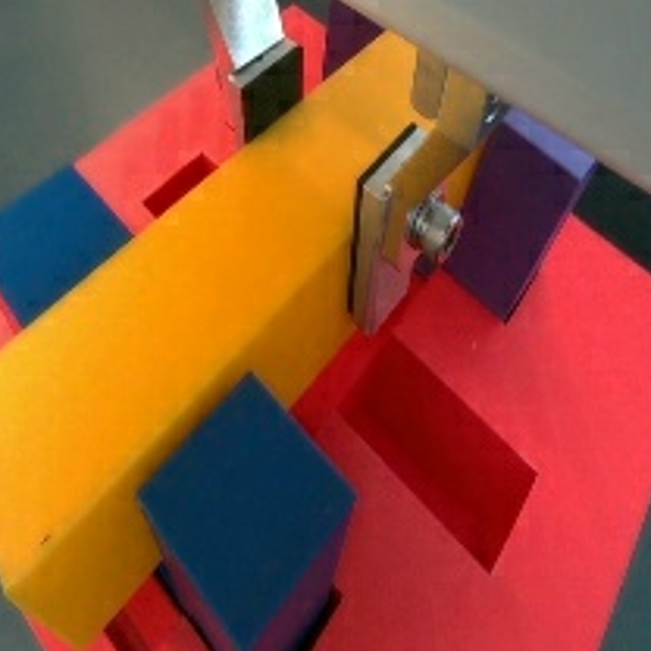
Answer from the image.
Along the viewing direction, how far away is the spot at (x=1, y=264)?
Around 10.9 cm.

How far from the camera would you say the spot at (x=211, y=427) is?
Around 9.9 cm.

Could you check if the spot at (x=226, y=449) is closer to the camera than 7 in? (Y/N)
Y.

